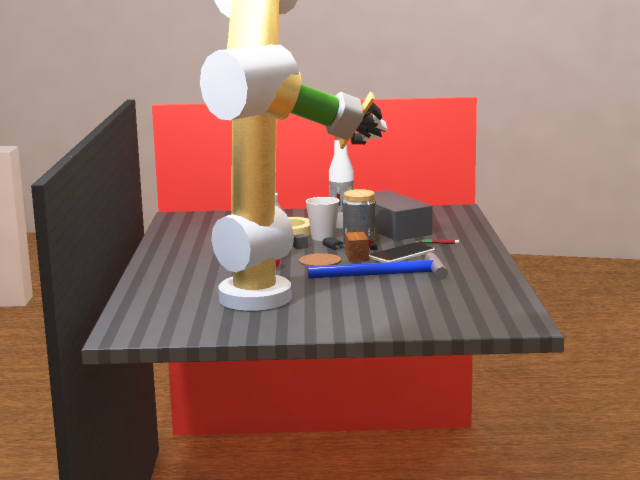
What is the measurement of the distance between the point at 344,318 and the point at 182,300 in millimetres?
341

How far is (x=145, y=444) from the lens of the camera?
9.202 feet

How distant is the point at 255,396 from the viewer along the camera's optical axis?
3104 millimetres

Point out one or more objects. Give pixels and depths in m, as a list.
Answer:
- cup (322, 217): 2.513 m
- phone (401, 253): 2.391 m

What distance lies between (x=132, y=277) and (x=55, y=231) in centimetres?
42.6

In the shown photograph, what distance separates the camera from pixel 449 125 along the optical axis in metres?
2.902

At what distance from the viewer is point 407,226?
252.8 cm

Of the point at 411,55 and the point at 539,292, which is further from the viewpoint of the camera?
the point at 411,55

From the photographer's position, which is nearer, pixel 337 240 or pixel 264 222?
pixel 264 222

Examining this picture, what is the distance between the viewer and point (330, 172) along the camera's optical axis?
2.621 meters

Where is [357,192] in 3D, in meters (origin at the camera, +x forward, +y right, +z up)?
(2.464, 0.085, 0.108)

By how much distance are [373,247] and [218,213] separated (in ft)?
1.768

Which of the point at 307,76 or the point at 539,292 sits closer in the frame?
the point at 539,292

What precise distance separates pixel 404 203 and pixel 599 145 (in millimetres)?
2300

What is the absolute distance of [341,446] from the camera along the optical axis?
3.042 m

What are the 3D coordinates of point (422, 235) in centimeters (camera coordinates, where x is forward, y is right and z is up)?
(255.5, 24.2, 1.1)

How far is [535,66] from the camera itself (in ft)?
15.098

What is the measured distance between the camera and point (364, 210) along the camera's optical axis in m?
2.436
